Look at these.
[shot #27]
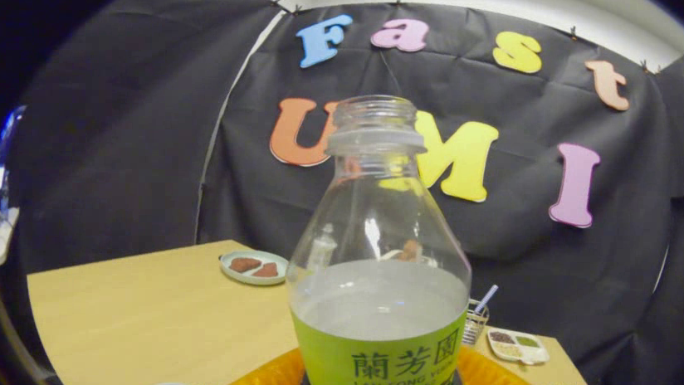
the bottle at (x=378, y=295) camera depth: 7.2 cm
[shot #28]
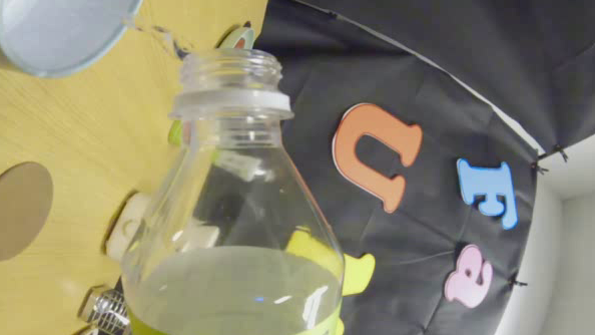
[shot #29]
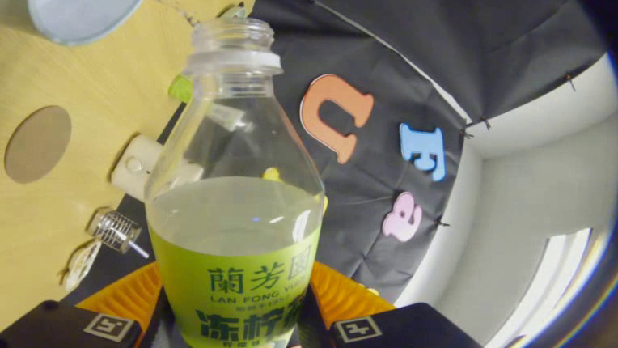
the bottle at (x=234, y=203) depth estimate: 8.0 cm
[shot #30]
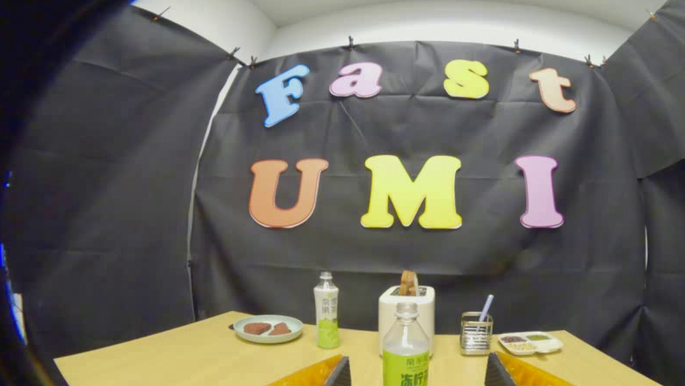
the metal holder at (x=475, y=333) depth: 51.3 cm
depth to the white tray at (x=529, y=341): 47.2 cm
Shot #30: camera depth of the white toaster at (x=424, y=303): 53.2 cm
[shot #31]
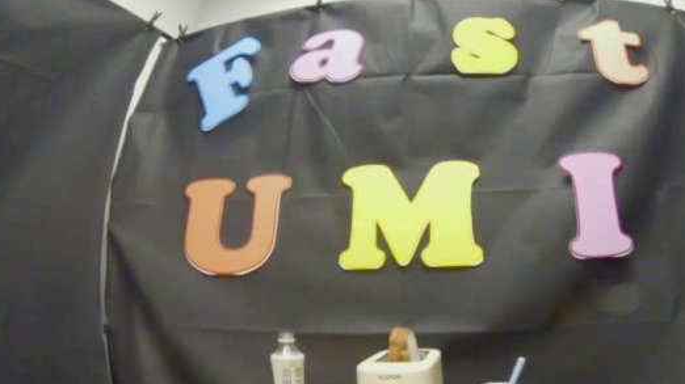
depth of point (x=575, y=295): 77.6 cm
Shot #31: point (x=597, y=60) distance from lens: 97.2 cm
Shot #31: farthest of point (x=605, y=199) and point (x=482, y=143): point (x=482, y=143)
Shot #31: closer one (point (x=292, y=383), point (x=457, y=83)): point (x=292, y=383)
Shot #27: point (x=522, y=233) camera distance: 62.7 cm
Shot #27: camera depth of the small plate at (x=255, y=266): 71.1 cm
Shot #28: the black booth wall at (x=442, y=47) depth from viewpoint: 100.1 cm
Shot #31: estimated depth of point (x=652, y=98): 85.8 cm
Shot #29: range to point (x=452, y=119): 128.3 cm
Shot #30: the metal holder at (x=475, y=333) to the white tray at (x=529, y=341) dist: 15.3 cm
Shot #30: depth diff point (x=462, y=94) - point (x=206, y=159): -24.7 cm
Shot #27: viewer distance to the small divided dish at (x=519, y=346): 40.8 cm
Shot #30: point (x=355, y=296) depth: 84.8 cm
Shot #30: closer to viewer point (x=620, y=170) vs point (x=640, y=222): point (x=640, y=222)
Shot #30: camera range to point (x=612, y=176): 63.5 cm
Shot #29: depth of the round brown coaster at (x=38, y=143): 19.8 cm
